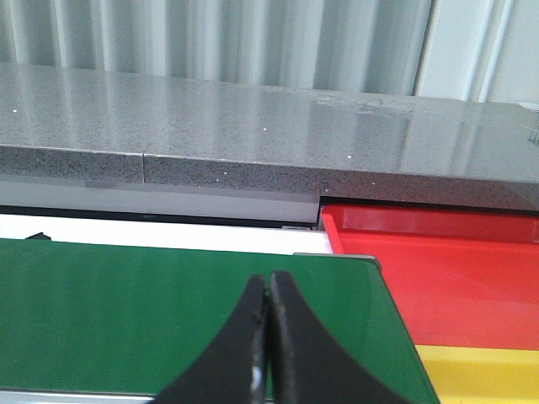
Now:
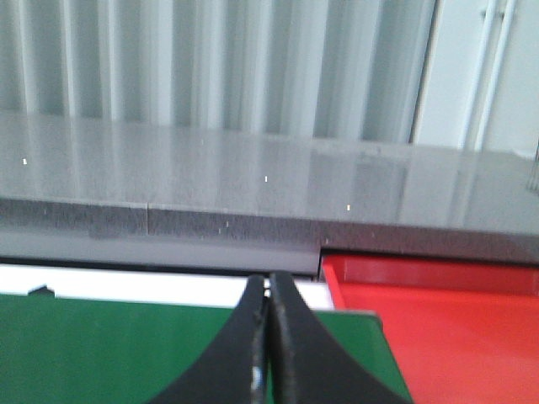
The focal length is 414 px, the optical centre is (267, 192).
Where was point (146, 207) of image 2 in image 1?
[142, 155]
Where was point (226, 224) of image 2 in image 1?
[224, 173]
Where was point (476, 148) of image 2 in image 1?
[480, 101]
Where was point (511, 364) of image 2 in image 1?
[508, 308]
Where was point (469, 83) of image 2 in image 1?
[476, 31]
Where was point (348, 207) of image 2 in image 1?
[348, 156]
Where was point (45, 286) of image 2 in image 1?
[41, 233]
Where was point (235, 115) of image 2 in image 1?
[232, 66]
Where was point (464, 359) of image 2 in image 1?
[461, 303]
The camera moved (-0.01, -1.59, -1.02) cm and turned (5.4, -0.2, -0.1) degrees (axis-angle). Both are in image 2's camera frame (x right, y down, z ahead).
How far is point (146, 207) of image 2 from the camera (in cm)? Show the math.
Match in image 1: (142, 155)
Lens distortion: small
Corrected for the turn = (142, 155) rotated by (-5.4, 0.2, 0.1) degrees = (144, 194)
Parallax in y = 194 - 207 = -13 px
Pixels from centre = 194 - 192 = 2 px
Depth = (focal length * move down - pixels from centre * move ahead) / parallax = (414 * (-1.59) - 2 * (-1.02)) / (-13) = (-658.26 - (-2.04)) / (-13) = -656.22 / (-13) = 50.5 cm
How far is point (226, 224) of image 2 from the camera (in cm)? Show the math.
Match in image 1: (224, 173)
Lens distortion: small
Corrected for the turn = (224, 173) rotated by (-5.4, 0.2, 0.1) degrees = (225, 212)
Parallax in y = 212 - 224 = -12 px
Pixels from centre = 212 - 192 = 20 px
Depth = (focal length * move down - pixels from centre * move ahead) / parallax = (414 * (-1.59) - 20 * (-1.02)) / (-12) = (-658.26 - (-20.4)) / (-12) = -637.86 / (-12) = 53.2 cm
